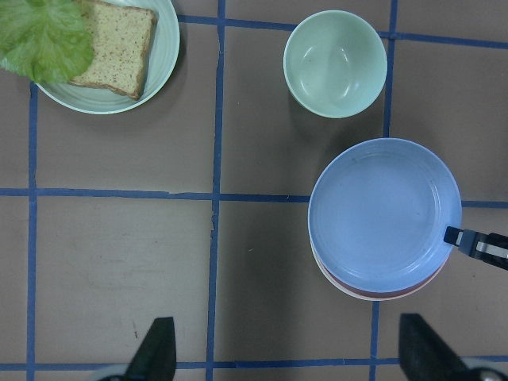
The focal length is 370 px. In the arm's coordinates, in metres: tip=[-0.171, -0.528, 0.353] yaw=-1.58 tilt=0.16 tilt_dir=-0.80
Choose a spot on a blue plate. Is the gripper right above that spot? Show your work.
Blue plate: at (385, 200)
Spot straight below the gripper: (238, 232)
Error right in the picture ~ 0.212 m
Error up in the picture ~ 0.042 m
Picture right, in the arm's axes = (cos(yaw), sin(yaw)) = (cos(-1.58), sin(-1.58)) = (-0.009, -1.000)
Picture up, in the arm's axes = (-sin(yaw), cos(yaw)) = (1.000, -0.009)
Move = error right * picture right + error up * picture up = 0.212 * (-0.009, -1.000) + 0.042 * (1.000, -0.009) = (0.040, -0.212) m
Target = tip + move = (-0.171, -0.528) + (0.040, -0.212) = (-0.131, -0.740) m
Distance to move = sqrt(0.040**2 + (-0.212)**2) = 0.216 m
Lined up (within 0.02 m)? 0.216 >= 0.02, so no
